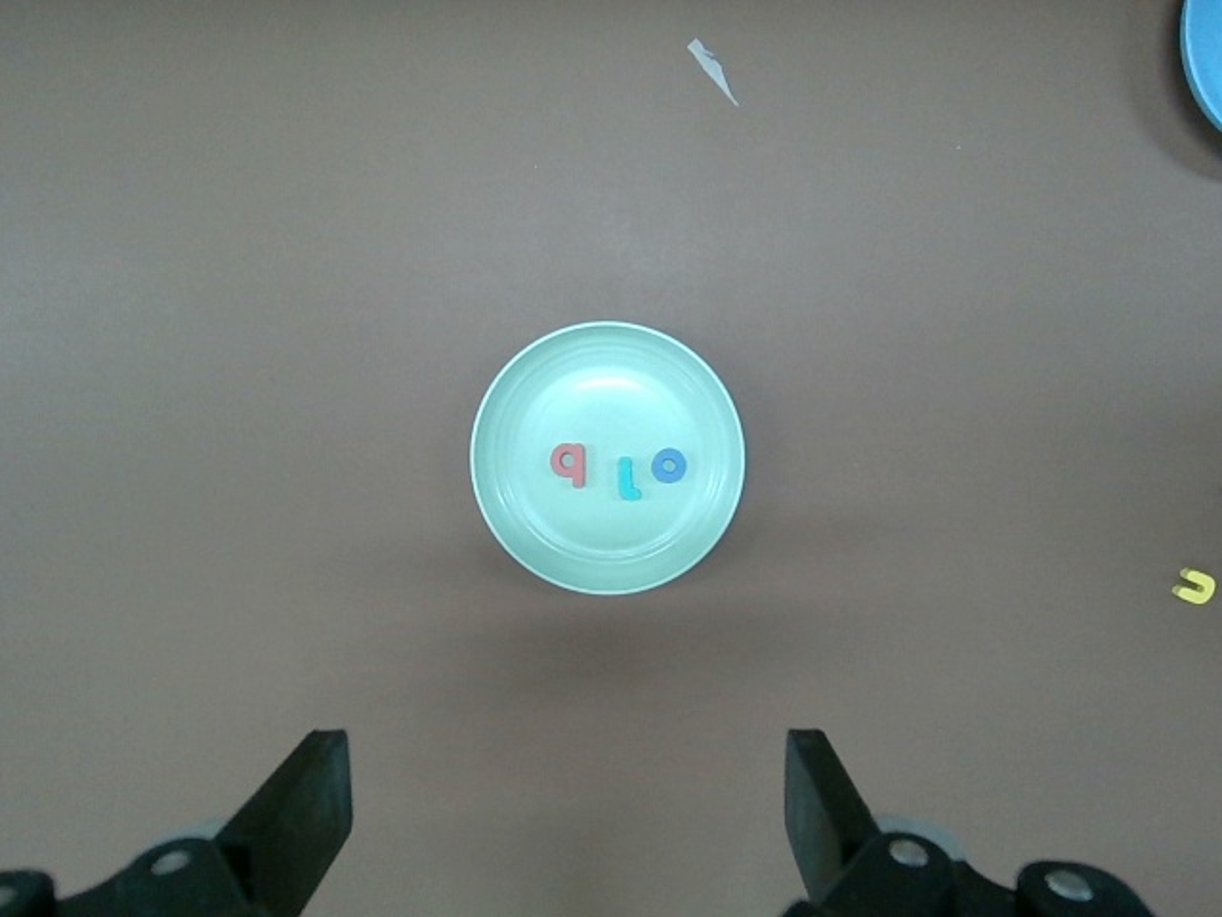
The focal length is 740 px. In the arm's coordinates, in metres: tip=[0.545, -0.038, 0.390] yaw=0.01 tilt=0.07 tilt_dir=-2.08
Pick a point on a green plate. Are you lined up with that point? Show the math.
Green plate: at (608, 457)
Going straight down, the gripper lands at: (622, 471)
Error right in the picture ~ -0.011 m
Error up in the picture ~ 0.010 m
Picture right, in the arm's axes = (cos(yaw), sin(yaw)) = (cos(0.01), sin(0.01)) = (1.000, 0.010)
Picture up, in the arm's axes = (-sin(yaw), cos(yaw)) = (-0.010, 1.000)
Move = error right * picture right + error up * picture up = -0.011 * (1.000, 0.010) + 0.010 * (-0.010, 1.000) = (-0.011, 0.010) m
Goal = tip + move = (0.545, -0.038) + (-0.011, 0.010) = (0.534, -0.028) m
Distance to move = sqrt((-0.011)**2 + 0.010**2) = 0.015 m
Lined up (within 0.02 m)? 0.015 < 0.02, so yes
